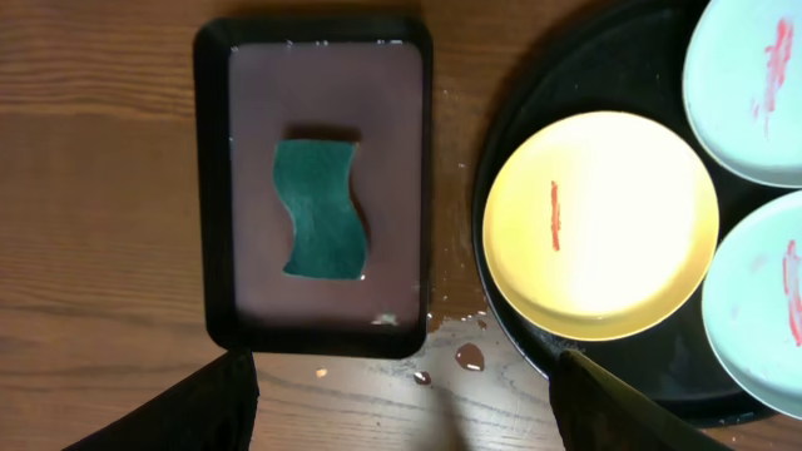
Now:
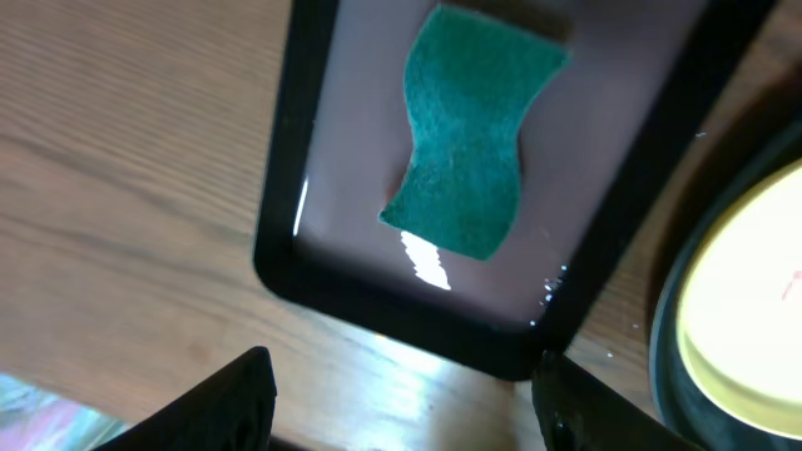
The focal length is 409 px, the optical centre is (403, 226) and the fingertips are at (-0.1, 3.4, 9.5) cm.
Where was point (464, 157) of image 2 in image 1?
[318, 217]
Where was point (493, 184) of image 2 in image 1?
[343, 229]
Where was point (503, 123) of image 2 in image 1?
[334, 191]
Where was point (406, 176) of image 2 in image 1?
[293, 241]
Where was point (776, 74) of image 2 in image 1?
[477, 122]
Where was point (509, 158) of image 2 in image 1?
[348, 210]
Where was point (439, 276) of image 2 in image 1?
[341, 306]
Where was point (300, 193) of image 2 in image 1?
[233, 277]
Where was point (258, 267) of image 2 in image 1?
[212, 333]
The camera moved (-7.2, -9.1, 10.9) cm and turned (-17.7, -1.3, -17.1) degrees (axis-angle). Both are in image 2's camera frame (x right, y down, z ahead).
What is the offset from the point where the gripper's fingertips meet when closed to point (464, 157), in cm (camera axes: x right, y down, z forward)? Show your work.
Same point in image 1: (318, 217)
Lens distortion: small
Corrected for the turn = (318, 217) rotated by (17.7, 1.3, 17.1) degrees = (349, 62)
Disparity in x = 349 − 464 = -115 px
Pixels from centre = 349 − 403 = -54 px
Depth = (focal length × move right − pixels from centre × move ahead) ÷ disparity = (409 × (-7.2) − (-54) × 10.9) ÷ (-115) = (-2944.8 − (-588.6)) ÷ (-115) = -2356.2 ÷ (-115) = 20.5 cm
Right of the camera = (x − centre x) × depth ÷ focal length = (464 − 403) × 20.5 ÷ 409 = 3.1 cm
Down from the camera = (y − centre y) × depth ÷ focal length = (157 − 226) × 20.5 ÷ 409 = -3.5 cm
From the fingertips = (right, down, depth) − fingertips = (3.1, -3.5, 20.5) − (-0.1, 3.4, 9.5) = (3.2, -6.9, 11.0) cm
Would the fingertips close on that exact spot? no
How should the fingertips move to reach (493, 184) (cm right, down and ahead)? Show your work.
Same point in image 1: (343, 229)
Lens distortion: small
Corrected for the turn = (343, 229) rotated by (17.7, 1.3, 17.1) degrees = (371, 83)
Disparity in x = 371 − 493 = -122 px
Pixels from centre = 371 − 403 = -32 px
Depth = (focal length × move right − pixels from centre × move ahead) ÷ disparity = (409 × (-7.2) − (-32) × 10.9) ÷ (-122) = (-2944.8 − (-348.8)) ÷ (-122) = -2596 ÷ (-122) = 21.3 cm
Right of the camera = (x − centre x) × depth ÷ focal length = (493 − 403) × 21.3 ÷ 409 = 4.7 cm
Down from the camera = (y − centre y) × depth ÷ focal length = (184 − 226) × 21.3 ÷ 409 = -2.2 cm
From the fingertips = (right, down, depth) − fingertips = (4.7, -2.2, 21.3) − (-0.1, 3.4, 9.5) = (4.8, -5.6, 11.8) cm
Would the fingertips close on that exact spot? no
